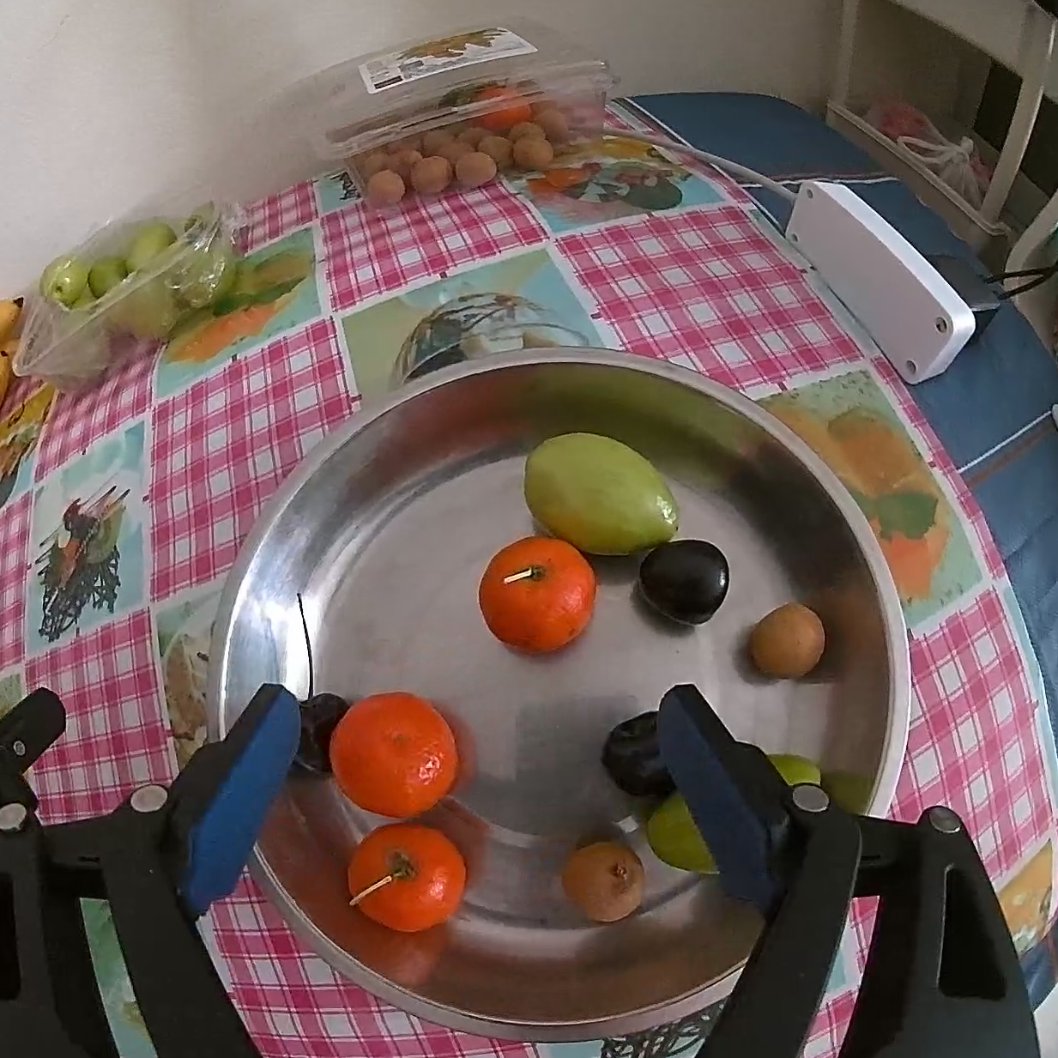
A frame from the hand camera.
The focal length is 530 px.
- Edge to edge, how wide is the big green fruit @ 598,493?
- Approximately 48 mm.
- Which of these is closer to the viewer: the white box @ 881,279 or the tangerine @ 394,765?
- Should be the tangerine.
- What's the distance from my viewpoint to the round steel plate @ 734,462?
- 170 mm or so.
- How far from the tangerine @ 394,765 is the white box @ 881,279?
- It's about 294 mm.
